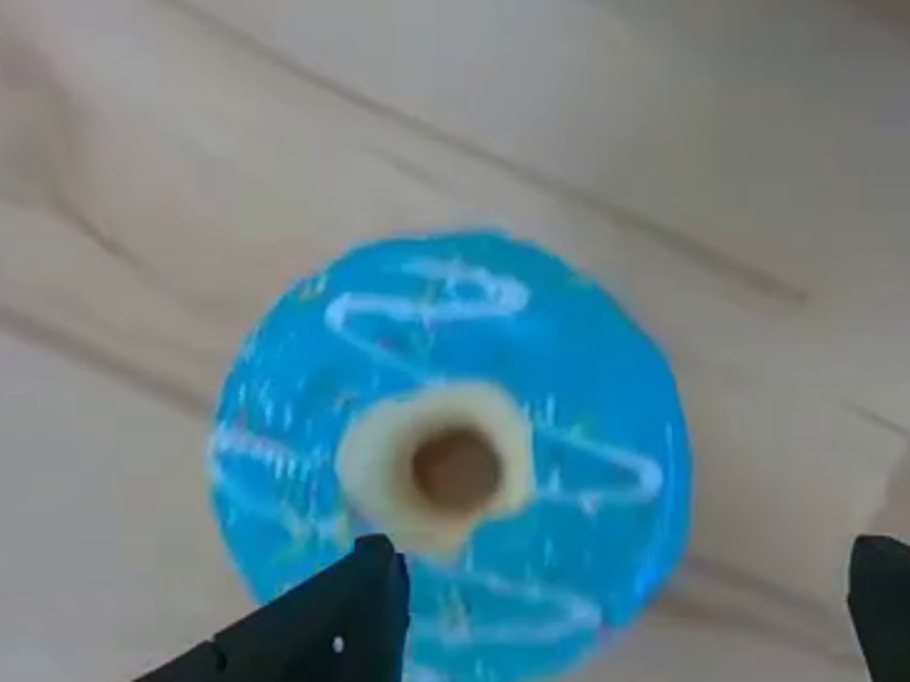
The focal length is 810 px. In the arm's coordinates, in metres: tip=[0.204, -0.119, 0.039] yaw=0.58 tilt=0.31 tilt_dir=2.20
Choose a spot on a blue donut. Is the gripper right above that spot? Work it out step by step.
Blue donut: pixel (450, 465)
Spot straight below the gripper: (622, 539)
Error right in the picture ≈ -0.029 m
Error up in the picture ≈ 0.012 m
Picture right, in the arm's axes = (cos(yaw), sin(yaw)) = (cos(0.58), sin(0.58)) = (0.836, 0.548)
Picture up, in the arm's axes = (-sin(yaw), cos(yaw)) = (-0.548, 0.836)
Move = error right * picture right + error up * picture up = -0.029 * (0.836, 0.548) + 0.012 * (-0.548, 0.836) = (-0.031, -0.006) m
Goal = tip + move = (0.204, -0.119) + (-0.031, -0.006) = (0.173, -0.125) m
Length of the move = sqrt((-0.031)^2 + (-0.006)^2) = 0.032 m
Lined up (within 0.02 m)? 0.032 >= 0.02, so no
